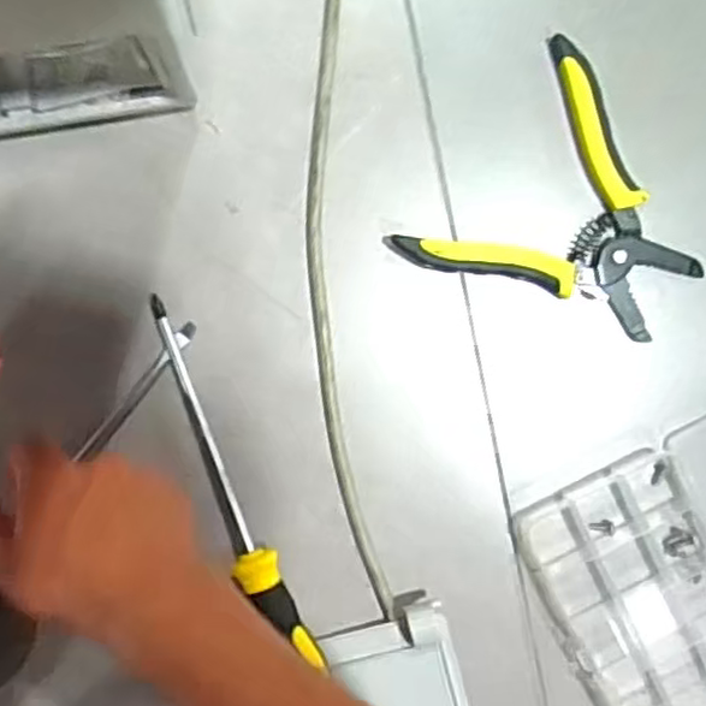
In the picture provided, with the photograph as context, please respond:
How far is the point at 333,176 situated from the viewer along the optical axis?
45.8cm

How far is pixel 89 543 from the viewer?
1.111 ft

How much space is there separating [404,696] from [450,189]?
284mm

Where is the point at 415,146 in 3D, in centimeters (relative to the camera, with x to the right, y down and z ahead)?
(3.4, -11.4, 45.3)

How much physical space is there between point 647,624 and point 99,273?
0.370m

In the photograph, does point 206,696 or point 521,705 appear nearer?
point 206,696

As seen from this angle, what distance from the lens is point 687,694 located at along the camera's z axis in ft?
1.576

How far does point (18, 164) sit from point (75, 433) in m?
0.148

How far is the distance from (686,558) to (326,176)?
0.295 m

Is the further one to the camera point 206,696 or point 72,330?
point 72,330

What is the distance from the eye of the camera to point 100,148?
44.1 centimetres

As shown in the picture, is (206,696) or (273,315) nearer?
(206,696)

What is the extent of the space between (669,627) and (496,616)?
101mm

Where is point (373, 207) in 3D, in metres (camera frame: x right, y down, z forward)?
(0.011, -0.081, 0.460)

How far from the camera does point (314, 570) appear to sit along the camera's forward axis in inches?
18.03

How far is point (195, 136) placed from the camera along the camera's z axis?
17.63 inches

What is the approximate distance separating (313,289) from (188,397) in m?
0.090

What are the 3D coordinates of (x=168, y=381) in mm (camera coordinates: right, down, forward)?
(-102, 16, 453)

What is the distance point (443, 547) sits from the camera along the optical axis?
0.468m

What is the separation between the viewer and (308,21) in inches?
17.64

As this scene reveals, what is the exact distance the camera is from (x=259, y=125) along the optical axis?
17.74 inches
